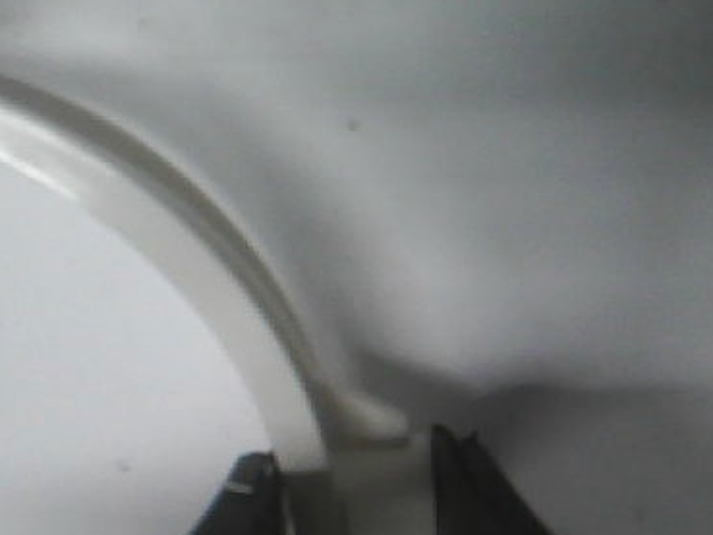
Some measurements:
Q1. please estimate depth for pixel x=288, y=124
[cm] A rough figure will do.
A1. The camera sees pixel x=288, y=124 at a depth of 13 centimetres.

Q2. What's the z-distance of pixel x=269, y=350 from the camera? [cm] A rough figure will do.
A2. The range from the camera to pixel x=269, y=350 is 11 centimetres.

Q3. Straight-line distance, pixel x=151, y=286 to pixel x=447, y=51? [cm] A rough figure will do.
A3. The real-world distance between pixel x=151, y=286 and pixel x=447, y=51 is approximately 5 centimetres.

Q4. Using depth, how far is pixel x=397, y=93 from pixel x=516, y=321? [cm] A rough figure will do.
A4. The estimated distance from pixel x=516, y=321 to pixel x=397, y=93 is 3 centimetres.

Q5. What's the camera depth reading for pixel x=397, y=93? [cm] A rough figure will do.
A5. Along the camera's viewing axis, pixel x=397, y=93 is 13 centimetres out.

Q6. Guess how far pixel x=151, y=286 is from the lens. [cm] A rough figure will do.
A6. The estimated depth of pixel x=151, y=286 from the camera is 14 centimetres.

Q7. What's the z-distance of pixel x=516, y=321 from the camera? [cm] A rough figure will do.
A7. In this image, the depth of pixel x=516, y=321 is roughly 13 centimetres.

